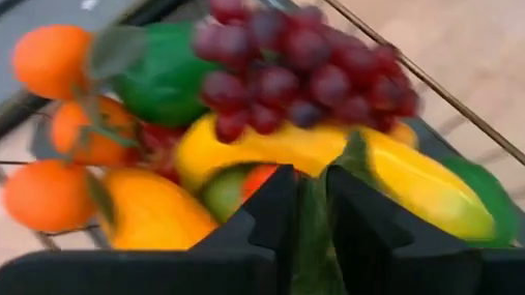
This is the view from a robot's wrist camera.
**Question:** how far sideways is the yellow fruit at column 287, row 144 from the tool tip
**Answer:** 0.6 cm left

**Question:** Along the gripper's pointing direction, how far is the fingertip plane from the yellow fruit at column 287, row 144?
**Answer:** 6.5 cm

